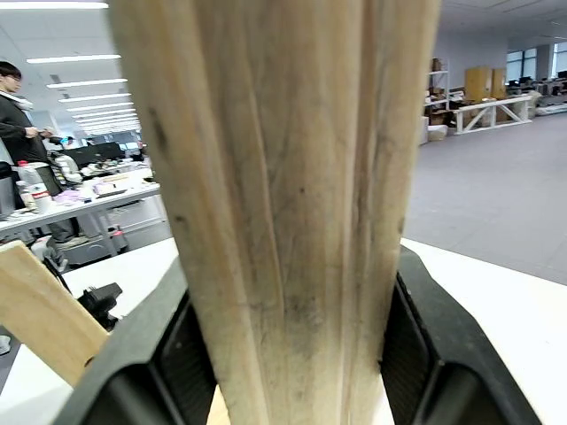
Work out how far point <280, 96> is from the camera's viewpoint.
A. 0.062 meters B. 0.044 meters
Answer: B
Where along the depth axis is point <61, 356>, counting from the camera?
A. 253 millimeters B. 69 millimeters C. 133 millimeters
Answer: A
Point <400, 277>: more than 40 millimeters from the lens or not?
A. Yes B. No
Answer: A
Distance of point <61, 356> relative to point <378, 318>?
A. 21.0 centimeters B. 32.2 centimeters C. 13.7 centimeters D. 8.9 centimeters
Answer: B
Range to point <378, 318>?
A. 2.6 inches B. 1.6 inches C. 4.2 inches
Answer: A
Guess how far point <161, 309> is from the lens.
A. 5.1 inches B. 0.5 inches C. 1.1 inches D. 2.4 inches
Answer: D
